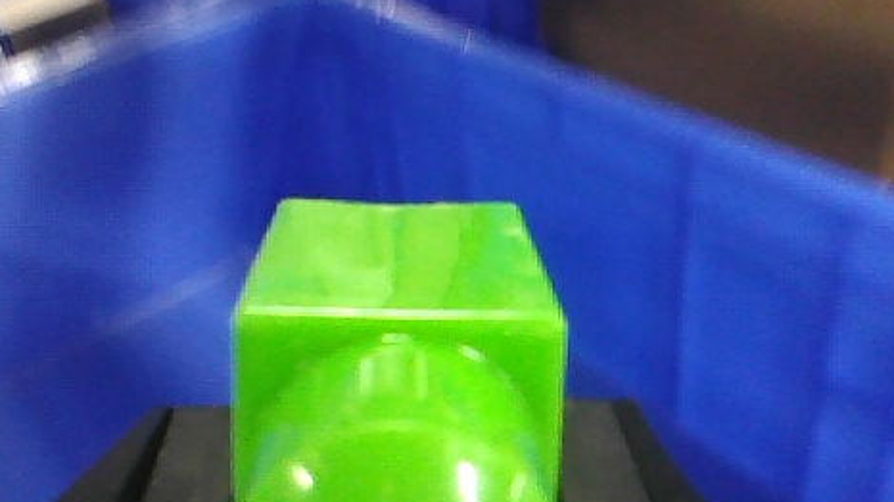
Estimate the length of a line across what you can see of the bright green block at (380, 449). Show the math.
Physical size ~ 3.3 cm
Edges: (233, 449), (561, 449)
Size in pixels = 561 - 233 = 328 px
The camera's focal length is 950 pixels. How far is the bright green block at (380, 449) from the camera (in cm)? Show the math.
Depth = focal length * physical size / size in pixels = 950 * 3.3 / 328 = 9.6 cm
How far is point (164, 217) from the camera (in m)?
0.556
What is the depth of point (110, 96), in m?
0.505
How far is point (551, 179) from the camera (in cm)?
43.7
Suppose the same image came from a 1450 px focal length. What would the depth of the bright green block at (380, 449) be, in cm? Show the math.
Depth = focal length * physical size / size in pixels = 1450 * 3.3 / 328 = 14.6 cm
